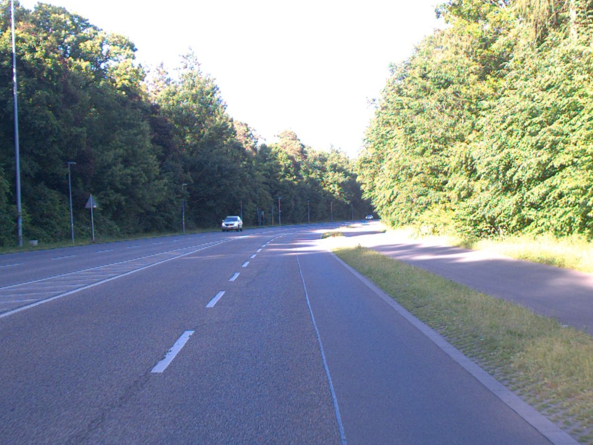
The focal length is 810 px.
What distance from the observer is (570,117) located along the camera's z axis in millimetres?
26795

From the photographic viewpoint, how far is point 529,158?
92.7 ft

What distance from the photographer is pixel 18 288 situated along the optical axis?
18362 millimetres

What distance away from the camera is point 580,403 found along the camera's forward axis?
6943 millimetres

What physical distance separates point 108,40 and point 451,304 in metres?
61.5

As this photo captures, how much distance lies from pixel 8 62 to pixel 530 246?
118ft

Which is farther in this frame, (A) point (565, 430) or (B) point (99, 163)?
(B) point (99, 163)

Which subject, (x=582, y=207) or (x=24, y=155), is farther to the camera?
(x=24, y=155)

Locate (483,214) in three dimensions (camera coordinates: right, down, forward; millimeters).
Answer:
(7923, -323, 34451)

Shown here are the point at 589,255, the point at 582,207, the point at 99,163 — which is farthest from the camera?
the point at 99,163

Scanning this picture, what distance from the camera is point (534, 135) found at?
28.3 metres

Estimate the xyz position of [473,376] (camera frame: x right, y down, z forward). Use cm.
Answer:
(179, 148, 823)

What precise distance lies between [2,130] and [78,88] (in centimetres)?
1525

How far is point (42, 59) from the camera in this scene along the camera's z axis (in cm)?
5016

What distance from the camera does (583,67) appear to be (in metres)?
26.2

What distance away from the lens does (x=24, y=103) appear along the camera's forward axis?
49820 millimetres

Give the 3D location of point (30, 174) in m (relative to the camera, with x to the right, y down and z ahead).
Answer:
(-16.83, -2.89, 51.54)

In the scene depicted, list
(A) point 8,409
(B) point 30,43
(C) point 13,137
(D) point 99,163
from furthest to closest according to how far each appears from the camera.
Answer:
(D) point 99,163 → (C) point 13,137 → (B) point 30,43 → (A) point 8,409

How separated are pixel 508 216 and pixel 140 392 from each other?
27123 millimetres

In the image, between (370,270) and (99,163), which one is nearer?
(370,270)

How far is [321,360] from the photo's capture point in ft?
29.4

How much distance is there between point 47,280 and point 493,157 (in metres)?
17.0

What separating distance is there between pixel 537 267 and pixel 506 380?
15.4m
